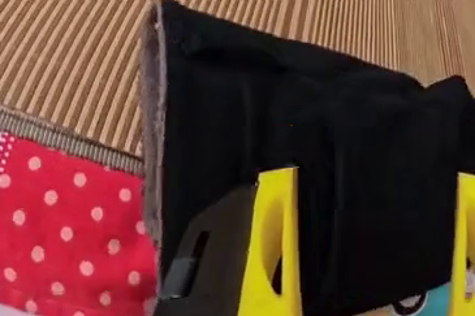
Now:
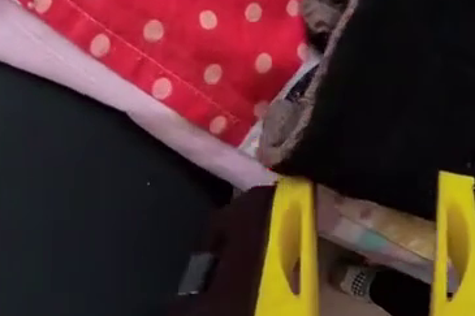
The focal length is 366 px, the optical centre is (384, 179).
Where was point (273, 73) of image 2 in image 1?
[144, 280]
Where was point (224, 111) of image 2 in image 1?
[124, 315]
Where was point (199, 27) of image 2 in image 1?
[83, 275]
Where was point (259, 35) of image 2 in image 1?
[124, 260]
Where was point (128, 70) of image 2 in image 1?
[55, 315]
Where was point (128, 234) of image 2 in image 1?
out of view
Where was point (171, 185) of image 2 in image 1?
out of view
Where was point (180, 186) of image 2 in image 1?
out of view
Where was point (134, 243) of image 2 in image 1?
out of view
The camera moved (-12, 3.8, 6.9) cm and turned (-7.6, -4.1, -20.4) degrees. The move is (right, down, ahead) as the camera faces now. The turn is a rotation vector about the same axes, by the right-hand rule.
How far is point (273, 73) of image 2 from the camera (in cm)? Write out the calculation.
Match in image 1: (144, 280)
Lens distortion: too large to triangulate
Estimated depth: about 19.6 cm
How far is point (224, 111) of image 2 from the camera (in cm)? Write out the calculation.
Match in image 1: (124, 315)
Lens distortion: too large to triangulate
Estimated depth: about 18.4 cm
